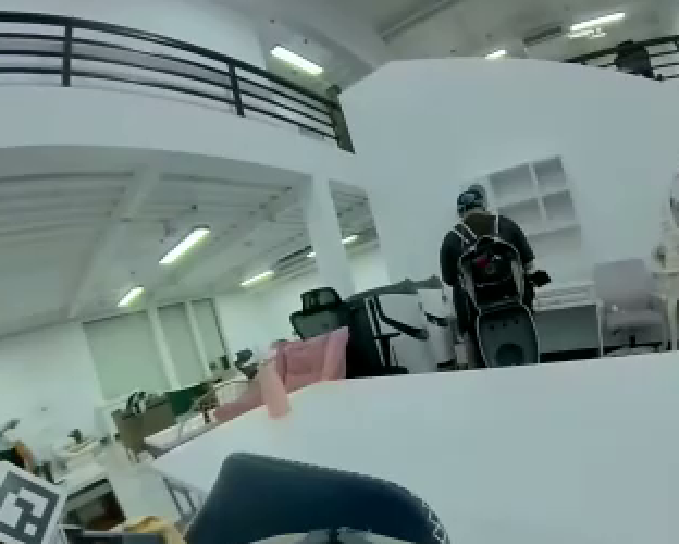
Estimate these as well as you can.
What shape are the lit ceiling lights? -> Long and rectangular
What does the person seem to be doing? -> Standing and working at a desk
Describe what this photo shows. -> This is a tilted view of a bright indoor space with white walls, ceiling lights and an upper level with a dark railing. A person stands with their back to the camera, near chairs and white furniture. A large white surface and a dark rounded object fill the foreground.
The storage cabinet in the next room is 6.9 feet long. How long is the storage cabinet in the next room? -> The storage cabinet is 6.9 feet long.
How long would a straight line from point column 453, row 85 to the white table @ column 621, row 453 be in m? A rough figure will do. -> 3.9 m
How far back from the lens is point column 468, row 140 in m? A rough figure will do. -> 3.3 m
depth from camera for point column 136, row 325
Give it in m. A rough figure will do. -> 5.0 m
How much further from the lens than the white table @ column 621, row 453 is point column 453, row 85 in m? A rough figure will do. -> 3.2 m
